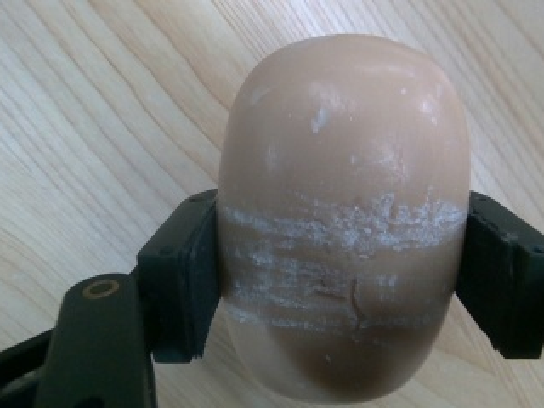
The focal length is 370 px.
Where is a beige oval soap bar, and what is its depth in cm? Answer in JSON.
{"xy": [342, 196], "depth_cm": 6.2}
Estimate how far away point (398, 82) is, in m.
0.06
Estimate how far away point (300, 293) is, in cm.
6.7
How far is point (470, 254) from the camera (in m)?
0.08
